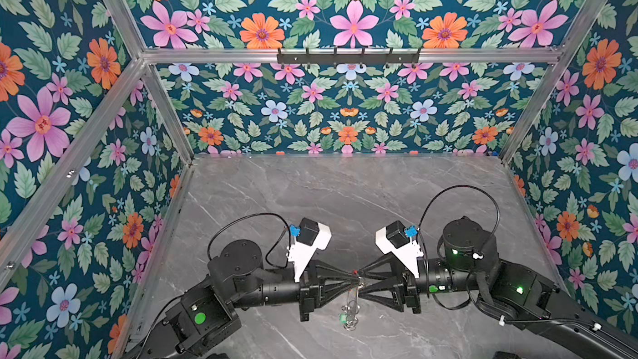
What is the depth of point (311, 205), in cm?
109.8
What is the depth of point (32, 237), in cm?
58.8
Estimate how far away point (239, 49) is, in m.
0.95
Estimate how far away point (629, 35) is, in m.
0.76
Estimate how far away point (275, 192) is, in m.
1.12
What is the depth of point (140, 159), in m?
0.99
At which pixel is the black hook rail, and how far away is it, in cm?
(334, 57), 94.1 cm
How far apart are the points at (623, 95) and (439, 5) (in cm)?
48.3
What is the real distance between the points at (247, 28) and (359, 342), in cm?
87.4
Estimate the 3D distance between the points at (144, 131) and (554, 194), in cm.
126.4
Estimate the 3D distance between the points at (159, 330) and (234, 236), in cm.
56.3
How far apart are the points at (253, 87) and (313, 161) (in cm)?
32.9
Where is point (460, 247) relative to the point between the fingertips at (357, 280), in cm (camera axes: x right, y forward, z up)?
14.0, -8.0, 7.0
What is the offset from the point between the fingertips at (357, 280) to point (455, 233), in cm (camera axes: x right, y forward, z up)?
14.1, -5.9, 8.6
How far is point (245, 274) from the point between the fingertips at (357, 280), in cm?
19.5
